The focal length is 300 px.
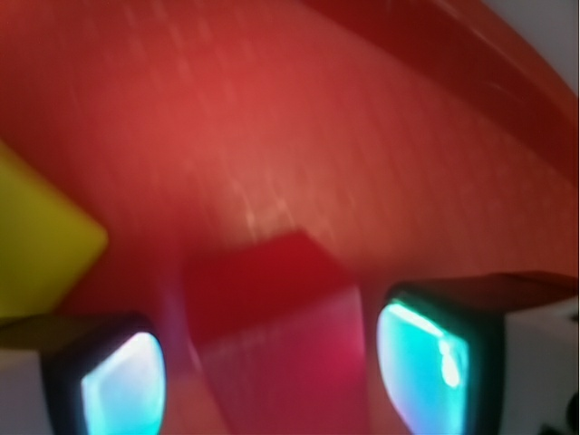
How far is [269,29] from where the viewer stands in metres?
0.07

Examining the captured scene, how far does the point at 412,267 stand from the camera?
0.08m

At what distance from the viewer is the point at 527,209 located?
88 millimetres

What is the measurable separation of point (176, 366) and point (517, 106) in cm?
11.7

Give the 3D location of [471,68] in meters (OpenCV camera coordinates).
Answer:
(0.054, -0.042, 0.077)

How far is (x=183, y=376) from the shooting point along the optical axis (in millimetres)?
73

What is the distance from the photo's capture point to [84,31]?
64 millimetres

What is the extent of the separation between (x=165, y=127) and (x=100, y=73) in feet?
0.06

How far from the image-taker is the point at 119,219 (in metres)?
0.07

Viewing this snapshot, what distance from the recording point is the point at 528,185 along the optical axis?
87 mm

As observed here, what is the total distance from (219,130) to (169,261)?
1.31 inches

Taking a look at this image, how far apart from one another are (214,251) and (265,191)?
19 mm

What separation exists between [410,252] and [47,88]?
99 mm

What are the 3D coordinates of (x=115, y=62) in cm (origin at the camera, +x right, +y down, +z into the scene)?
(-3.7, -3.7, 6.5)

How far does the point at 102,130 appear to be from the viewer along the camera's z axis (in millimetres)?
66

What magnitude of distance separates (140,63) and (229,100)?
2.2cm

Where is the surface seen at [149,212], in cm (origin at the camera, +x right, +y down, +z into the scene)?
(-3.0, -0.2, 6.9)

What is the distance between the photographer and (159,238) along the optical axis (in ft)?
0.23
